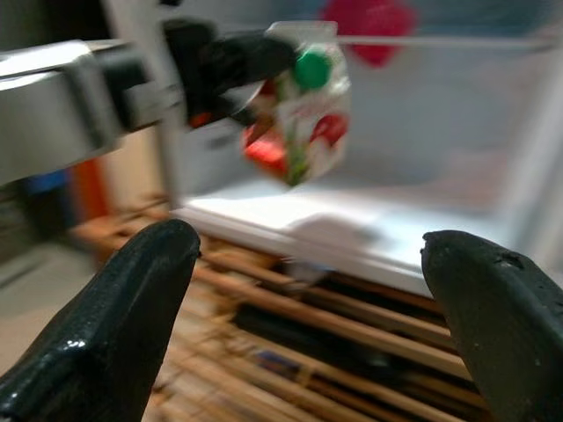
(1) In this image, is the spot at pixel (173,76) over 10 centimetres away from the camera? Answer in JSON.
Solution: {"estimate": true}
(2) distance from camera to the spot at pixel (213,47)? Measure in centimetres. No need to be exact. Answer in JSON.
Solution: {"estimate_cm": 23}
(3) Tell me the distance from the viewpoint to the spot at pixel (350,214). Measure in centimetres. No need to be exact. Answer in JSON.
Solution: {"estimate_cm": 44}
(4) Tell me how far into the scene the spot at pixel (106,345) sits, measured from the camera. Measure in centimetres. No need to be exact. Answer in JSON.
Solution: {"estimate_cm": 6}
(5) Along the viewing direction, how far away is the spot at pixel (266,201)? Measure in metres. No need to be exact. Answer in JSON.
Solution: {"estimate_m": 0.47}
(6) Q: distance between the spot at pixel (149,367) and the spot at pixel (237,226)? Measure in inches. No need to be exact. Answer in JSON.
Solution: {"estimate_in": 14}
